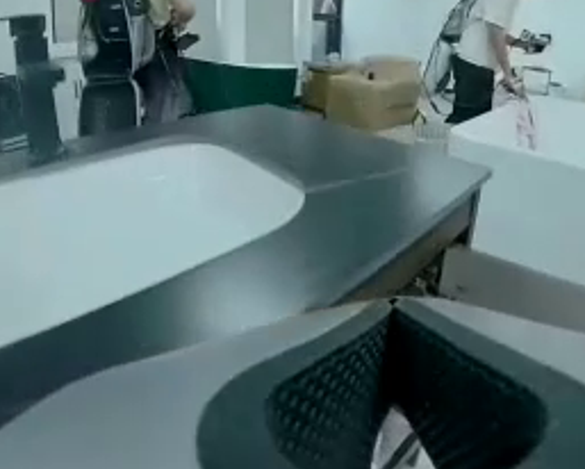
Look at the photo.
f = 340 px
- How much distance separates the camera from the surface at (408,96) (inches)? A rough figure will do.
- I'd estimate 119 in.
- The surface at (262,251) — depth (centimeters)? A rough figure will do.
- Estimated at 27 cm.
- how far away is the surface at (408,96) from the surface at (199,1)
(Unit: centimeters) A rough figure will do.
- I get 232 cm.
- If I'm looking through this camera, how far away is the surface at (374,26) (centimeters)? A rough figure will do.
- Maybe 427 cm.
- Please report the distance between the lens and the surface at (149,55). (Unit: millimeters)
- 1285 mm or so.
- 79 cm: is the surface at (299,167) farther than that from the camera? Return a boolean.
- false
